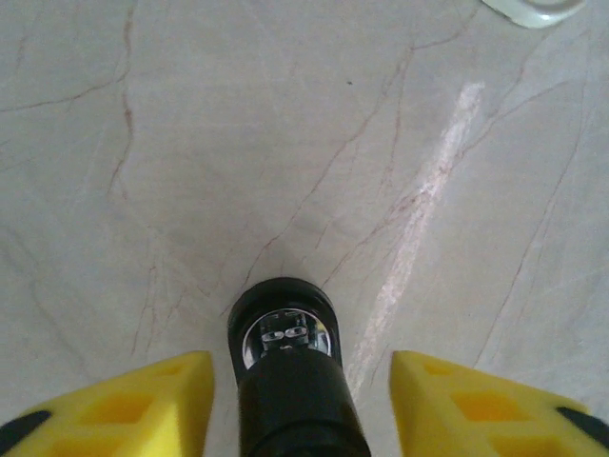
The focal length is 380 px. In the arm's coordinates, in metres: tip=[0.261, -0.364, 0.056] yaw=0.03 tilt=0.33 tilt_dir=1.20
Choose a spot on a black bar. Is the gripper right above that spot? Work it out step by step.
Black bar: pixel (290, 390)
Going straight down, the gripper lands at: (302, 371)
Gap right in the picture ≈ -0.005 m
Gap up in the picture ≈ 0.004 m
Picture right, in the arm's axes = (cos(yaw), sin(yaw)) = (cos(0.03), sin(0.03)) = (1.000, 0.030)
Picture up, in the arm's axes = (-sin(yaw), cos(yaw)) = (-0.030, 1.000)
Move = gap right × picture right + gap up × picture up = -0.005 × (1.000, 0.030) + 0.004 × (-0.030, 1.000) = (-0.005, 0.004) m
Target = tip + move = (0.261, -0.364) + (-0.005, 0.004) = (0.256, -0.360) m
Length of the move = √((-0.005)² + 0.004²) = 0.006 m
Lined up (within 0.02 m)? 0.006 < 0.02, so yes
